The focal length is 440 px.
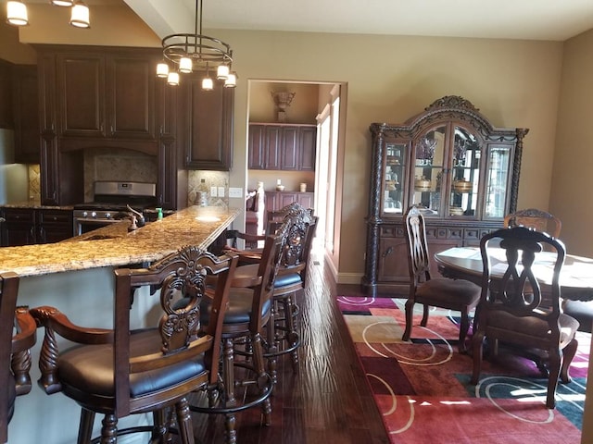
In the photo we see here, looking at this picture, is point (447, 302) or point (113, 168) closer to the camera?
point (447, 302)

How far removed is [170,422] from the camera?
1.94 m

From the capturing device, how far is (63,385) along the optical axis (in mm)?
1387

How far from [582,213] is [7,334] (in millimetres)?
5232

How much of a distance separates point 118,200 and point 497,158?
4431 mm

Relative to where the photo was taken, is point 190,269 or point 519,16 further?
point 519,16

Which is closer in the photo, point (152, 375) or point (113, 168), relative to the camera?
point (152, 375)

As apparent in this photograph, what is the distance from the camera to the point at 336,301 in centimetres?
473

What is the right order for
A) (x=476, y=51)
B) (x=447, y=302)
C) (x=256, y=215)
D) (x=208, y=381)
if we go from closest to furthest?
1. (x=208, y=381)
2. (x=447, y=302)
3. (x=476, y=51)
4. (x=256, y=215)

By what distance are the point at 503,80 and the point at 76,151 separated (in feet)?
16.7

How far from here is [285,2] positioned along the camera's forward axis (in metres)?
4.26

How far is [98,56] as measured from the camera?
490 cm

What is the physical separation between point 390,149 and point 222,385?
352 centimetres

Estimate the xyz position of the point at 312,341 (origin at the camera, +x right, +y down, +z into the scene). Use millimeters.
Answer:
(130, 963, 3568)

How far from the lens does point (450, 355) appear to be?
3367 millimetres

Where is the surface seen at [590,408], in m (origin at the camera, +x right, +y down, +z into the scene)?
(0.88, 0.56, 1.33)

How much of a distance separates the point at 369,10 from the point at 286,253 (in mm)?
3132

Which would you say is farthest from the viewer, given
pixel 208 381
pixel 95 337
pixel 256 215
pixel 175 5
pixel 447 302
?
pixel 256 215

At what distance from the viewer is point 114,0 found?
464cm

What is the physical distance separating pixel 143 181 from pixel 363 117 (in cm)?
279

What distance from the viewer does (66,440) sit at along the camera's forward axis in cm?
185

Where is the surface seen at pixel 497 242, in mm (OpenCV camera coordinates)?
(1963, 204, 4352)

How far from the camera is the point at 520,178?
5.34 m
